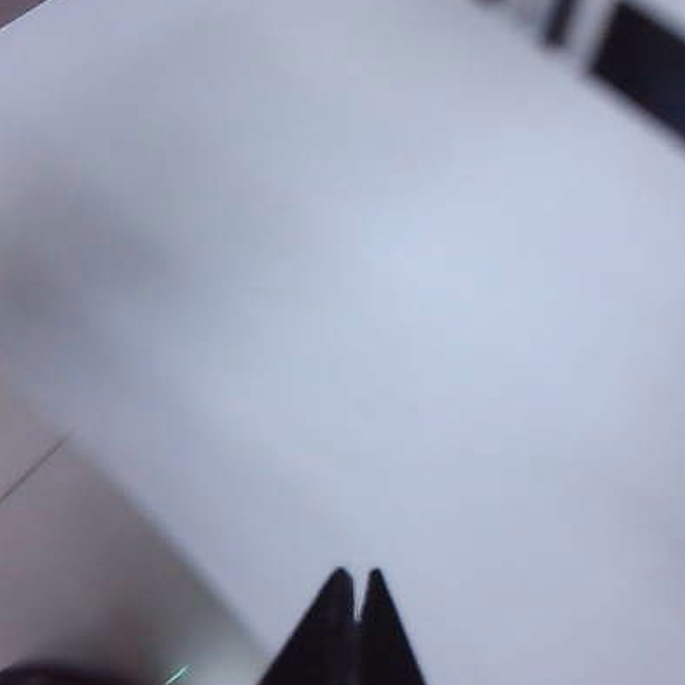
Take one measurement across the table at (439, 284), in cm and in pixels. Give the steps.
Actual size ≈ 44.8 cm
Edges: (217, 591), (584, 85)
Size in the image = √((584 - 217)² + (591 - 85)²) = 625 px
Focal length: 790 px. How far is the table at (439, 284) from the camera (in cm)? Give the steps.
Depth = focal length × actual size / size in the image = 790 × 44.8 / 625 = 56.6 cm
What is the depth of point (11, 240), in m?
0.541
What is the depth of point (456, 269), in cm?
55.7
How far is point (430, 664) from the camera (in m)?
0.445
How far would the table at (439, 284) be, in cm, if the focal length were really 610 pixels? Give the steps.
Depth = focal length × actual size / size in the image = 610 × 44.8 / 625 = 43.7 cm
